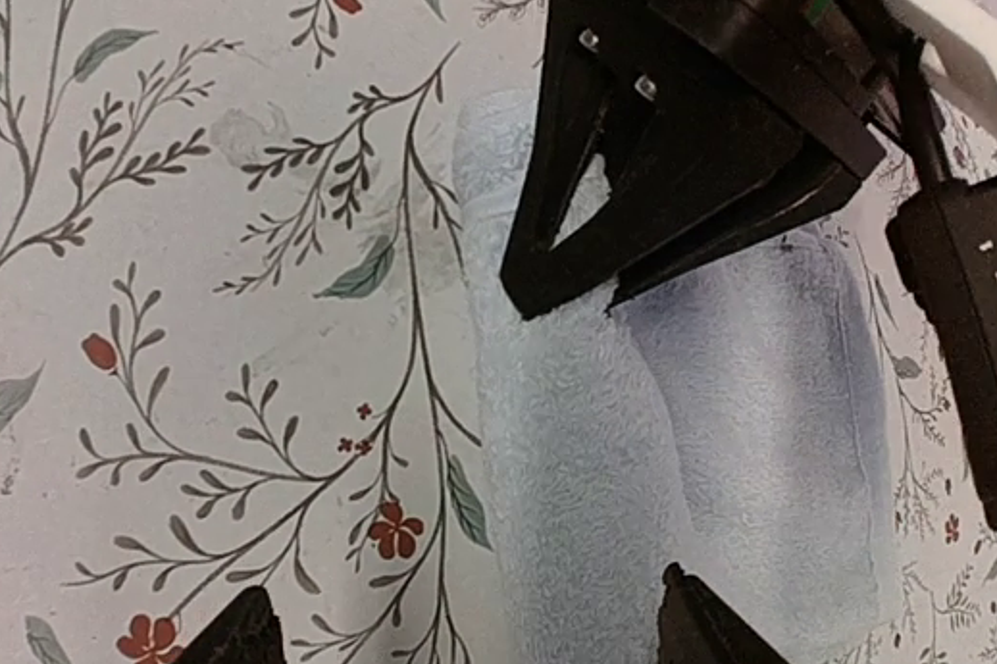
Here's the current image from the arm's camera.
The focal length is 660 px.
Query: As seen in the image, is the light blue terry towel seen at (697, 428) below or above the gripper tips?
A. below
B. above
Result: B
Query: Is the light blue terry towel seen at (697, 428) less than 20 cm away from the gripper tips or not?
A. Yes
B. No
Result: A
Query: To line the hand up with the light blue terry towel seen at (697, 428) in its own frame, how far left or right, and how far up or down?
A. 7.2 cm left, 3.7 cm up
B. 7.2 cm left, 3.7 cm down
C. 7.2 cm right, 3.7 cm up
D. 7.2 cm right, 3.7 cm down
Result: D
